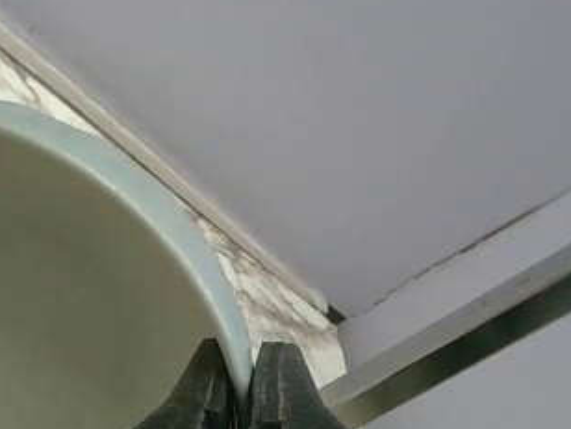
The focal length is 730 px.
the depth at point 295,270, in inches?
26.0 in from the camera.
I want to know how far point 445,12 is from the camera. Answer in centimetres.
Close to 51.6 cm.
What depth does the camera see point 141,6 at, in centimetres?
I'd say 47.8 cm.
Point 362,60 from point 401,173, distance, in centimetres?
I'd say 11.6 cm.
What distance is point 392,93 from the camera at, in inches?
I'd estimate 21.8 in.
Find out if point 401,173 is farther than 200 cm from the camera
No.
